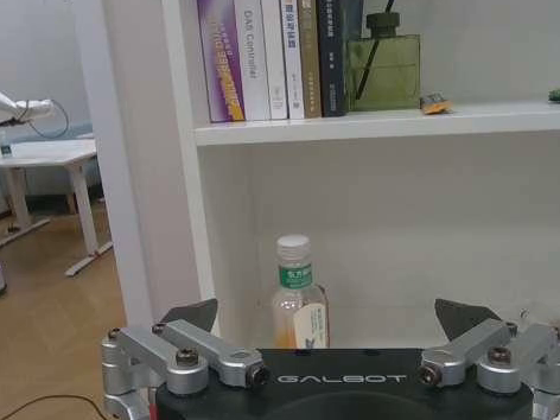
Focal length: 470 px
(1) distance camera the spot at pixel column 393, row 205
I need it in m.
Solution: The camera is 0.743 metres from the spot at pixel column 393, row 205.
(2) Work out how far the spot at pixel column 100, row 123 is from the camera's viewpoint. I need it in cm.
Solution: Its depth is about 78.3 centimetres.
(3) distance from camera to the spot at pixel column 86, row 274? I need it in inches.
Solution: Around 116.7 inches.
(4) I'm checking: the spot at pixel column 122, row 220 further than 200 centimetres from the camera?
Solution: no
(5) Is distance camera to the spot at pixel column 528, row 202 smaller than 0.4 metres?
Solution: no
